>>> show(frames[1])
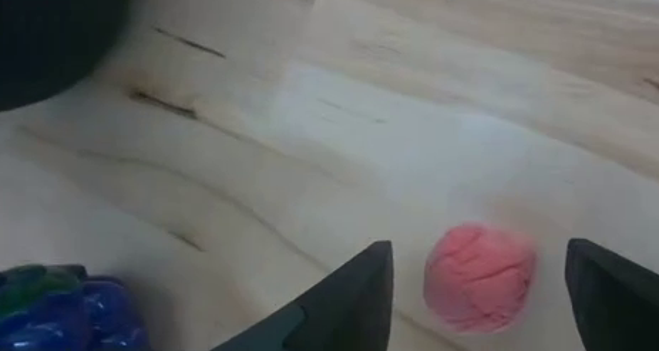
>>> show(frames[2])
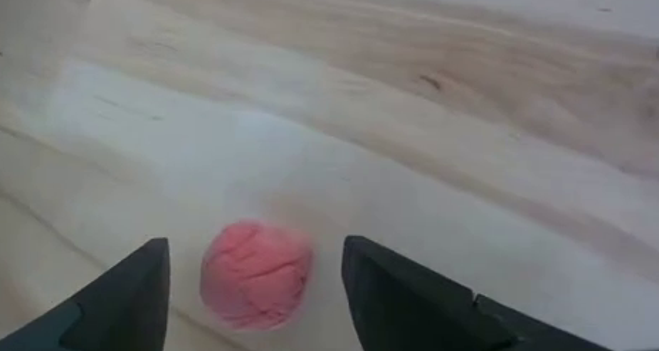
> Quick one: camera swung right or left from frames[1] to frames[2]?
Right.
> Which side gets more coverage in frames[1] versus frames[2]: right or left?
Left.
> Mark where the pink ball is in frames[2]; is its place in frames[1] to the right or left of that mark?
Right.
